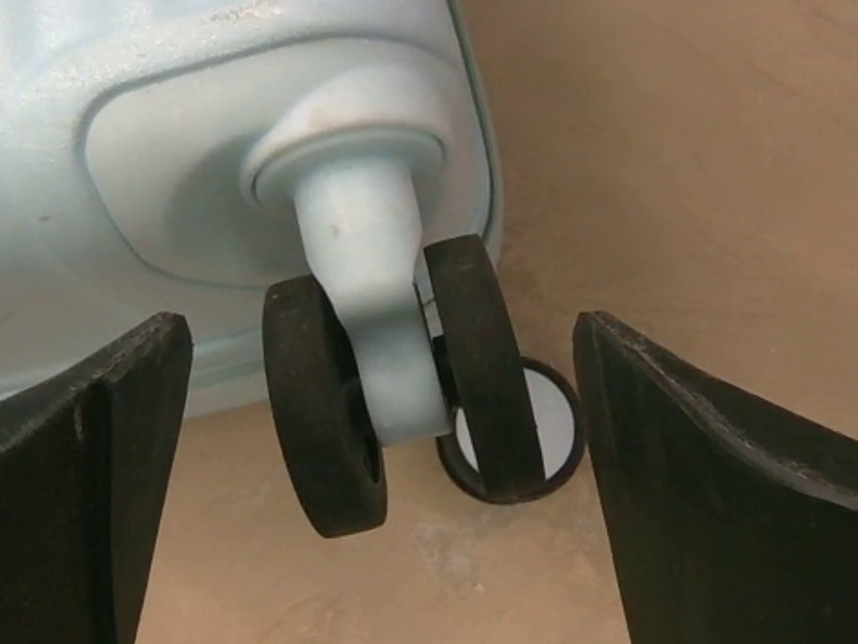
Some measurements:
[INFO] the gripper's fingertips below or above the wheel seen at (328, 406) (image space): above
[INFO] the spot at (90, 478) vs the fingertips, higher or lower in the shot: lower
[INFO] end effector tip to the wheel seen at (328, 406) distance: 0.7 inches
